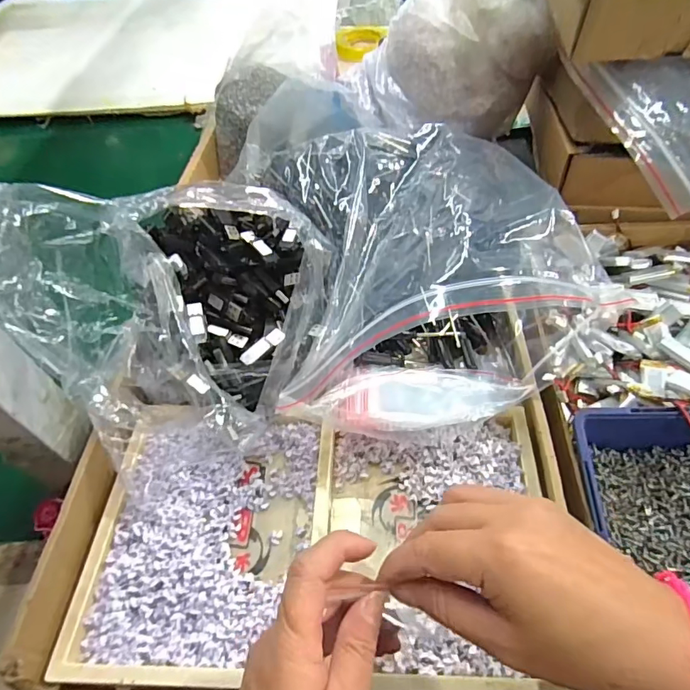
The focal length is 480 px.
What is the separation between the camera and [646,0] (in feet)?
1.15

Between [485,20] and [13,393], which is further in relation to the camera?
[485,20]

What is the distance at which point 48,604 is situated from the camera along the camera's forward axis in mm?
320

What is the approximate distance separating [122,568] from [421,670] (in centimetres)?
21.3

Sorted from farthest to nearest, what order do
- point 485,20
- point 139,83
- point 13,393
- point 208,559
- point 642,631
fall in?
point 139,83 → point 485,20 → point 208,559 → point 13,393 → point 642,631

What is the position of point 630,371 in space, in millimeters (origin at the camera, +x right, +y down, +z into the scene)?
(255, 23, 418)

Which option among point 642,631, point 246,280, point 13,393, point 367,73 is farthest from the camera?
point 367,73

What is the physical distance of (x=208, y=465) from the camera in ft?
1.31

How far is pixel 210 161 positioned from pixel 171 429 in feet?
1.31

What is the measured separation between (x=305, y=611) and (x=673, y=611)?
6.02 inches

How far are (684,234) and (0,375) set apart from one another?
593 millimetres

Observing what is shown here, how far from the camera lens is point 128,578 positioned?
34.2 centimetres

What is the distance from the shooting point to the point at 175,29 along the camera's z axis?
1042 millimetres

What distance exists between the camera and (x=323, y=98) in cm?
59.0

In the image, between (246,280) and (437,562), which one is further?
(246,280)

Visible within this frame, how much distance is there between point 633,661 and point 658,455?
0.717 feet

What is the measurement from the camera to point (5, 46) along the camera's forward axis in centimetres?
104.1

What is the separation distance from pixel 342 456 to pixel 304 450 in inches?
1.26

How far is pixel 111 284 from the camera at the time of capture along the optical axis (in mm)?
368

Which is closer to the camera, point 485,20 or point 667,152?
point 667,152

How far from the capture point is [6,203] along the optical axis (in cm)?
31.5

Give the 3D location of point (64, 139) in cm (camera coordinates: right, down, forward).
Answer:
(-48.1, -35.3, 84.4)

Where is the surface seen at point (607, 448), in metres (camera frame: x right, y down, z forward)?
(0.200, 0.078, 0.359)
